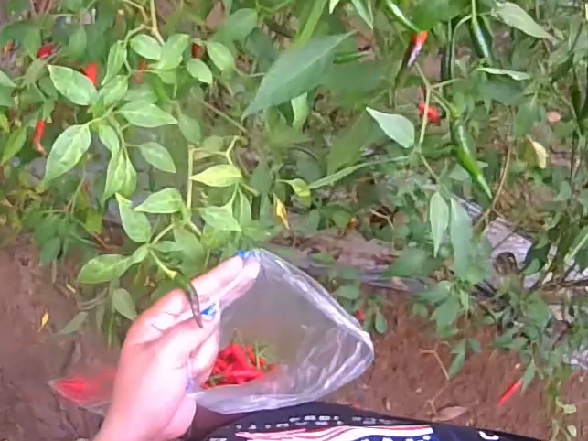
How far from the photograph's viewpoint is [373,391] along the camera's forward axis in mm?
1469

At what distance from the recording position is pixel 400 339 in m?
1.530

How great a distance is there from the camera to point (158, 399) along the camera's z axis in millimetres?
338

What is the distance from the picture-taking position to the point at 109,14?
0.458m
